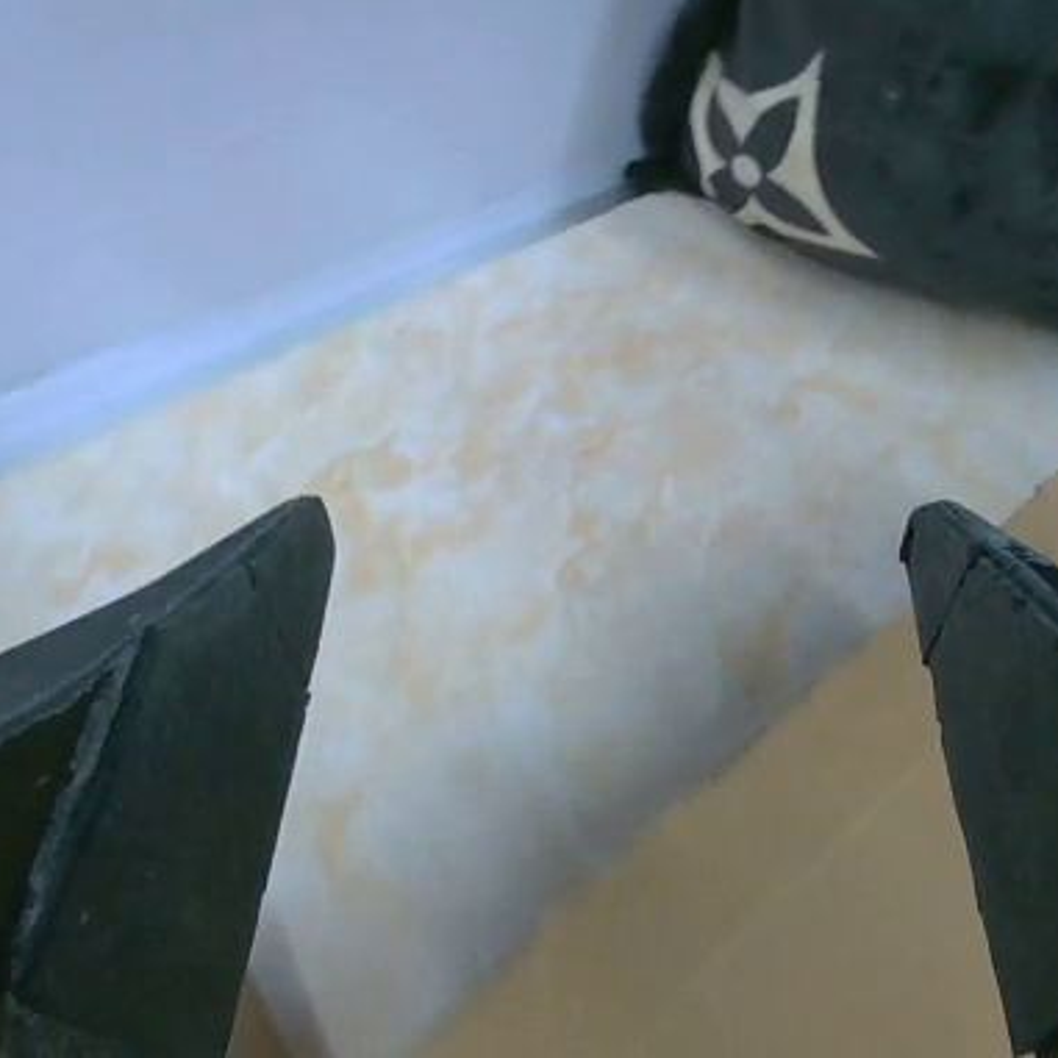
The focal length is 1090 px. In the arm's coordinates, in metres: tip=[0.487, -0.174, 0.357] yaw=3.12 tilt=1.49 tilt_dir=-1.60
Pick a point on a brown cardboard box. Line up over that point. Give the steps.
Brown cardboard box: at (792, 917)
Going straight down, the gripper lands at: (558, 937)
Gap right in the picture ≈ 0.069 m
Gap up in the picture ≈ -0.010 m
Picture right, in the arm's axes = (cos(yaw), sin(yaw)) = (cos(3.12), sin(3.12)) = (-1.000, 0.022)
Picture up, in the arm's axes = (-sin(yaw), cos(yaw)) = (-0.022, -1.000)
Move = gap right × picture right + gap up × picture up = 0.069 × (-1.000, 0.022) + (-0.010) × (-0.022, -1.000) = (-0.069, 0.012) m
Goal = tip + move = (0.487, -0.174) + (-0.069, 0.012) = (0.418, -0.162) m
Distance to move = √((-0.069)² + 0.012²) = 0.070 m
Lined up before moving (within 0.02 m)? 0.070 ≥ 0.02, so no
